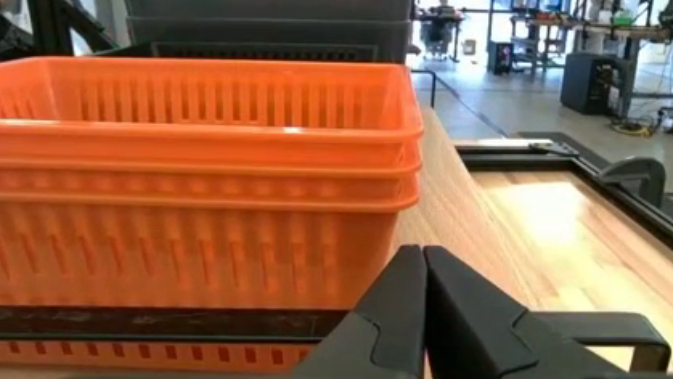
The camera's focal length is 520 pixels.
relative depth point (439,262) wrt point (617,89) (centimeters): -505.6
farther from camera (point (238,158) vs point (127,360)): point (127,360)
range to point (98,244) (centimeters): 13.7
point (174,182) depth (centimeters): 12.4
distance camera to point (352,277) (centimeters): 13.8
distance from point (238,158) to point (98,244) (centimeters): 4.6
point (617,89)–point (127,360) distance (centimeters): 589.8
